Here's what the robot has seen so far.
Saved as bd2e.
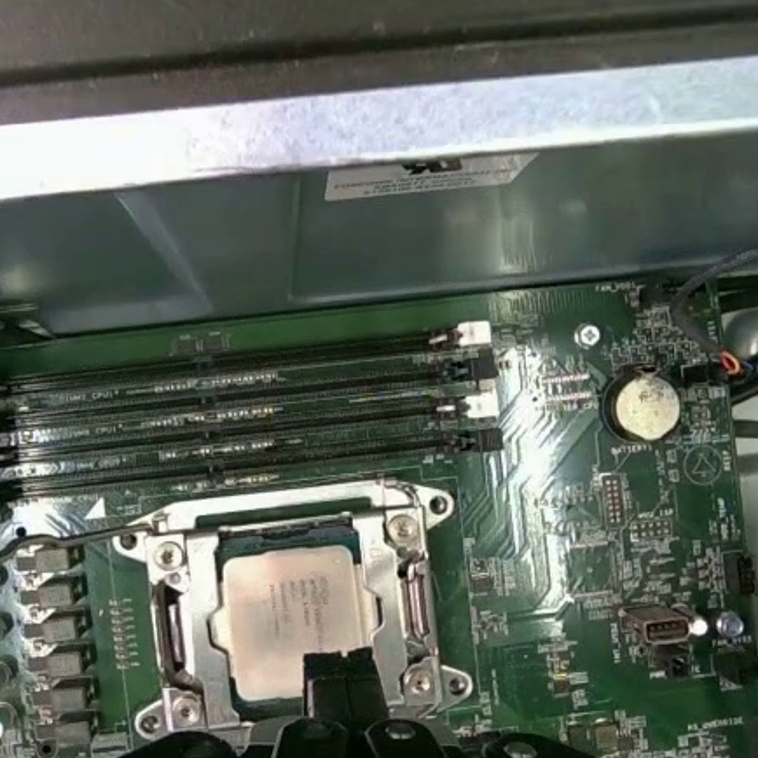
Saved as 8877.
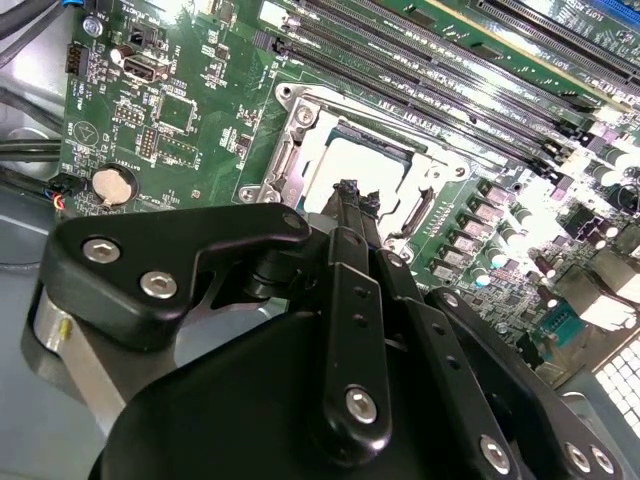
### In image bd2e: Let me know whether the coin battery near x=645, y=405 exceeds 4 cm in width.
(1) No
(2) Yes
1

